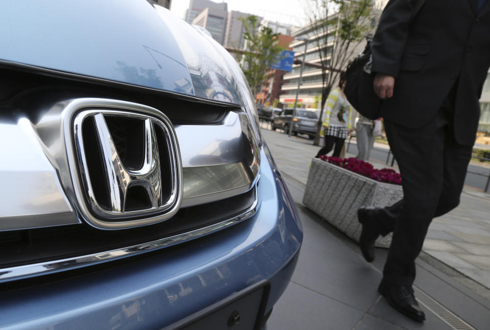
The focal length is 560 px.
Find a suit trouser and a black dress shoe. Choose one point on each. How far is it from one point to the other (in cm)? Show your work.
Suit trouser: at (421, 188), depth ≈ 206.8 cm
Black dress shoe: at (368, 231), depth ≈ 244.3 cm
Difference across the image ≈ 23.3 cm
Depth difference = 244.3 - 206.8 = 37.5 cm
Total distance = √(difference across the image² + depth difference²) = √(23.3² + 37.5²) = 44.1 cm
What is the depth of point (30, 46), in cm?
125.9
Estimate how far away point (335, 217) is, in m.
3.007
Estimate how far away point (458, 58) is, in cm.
206.6
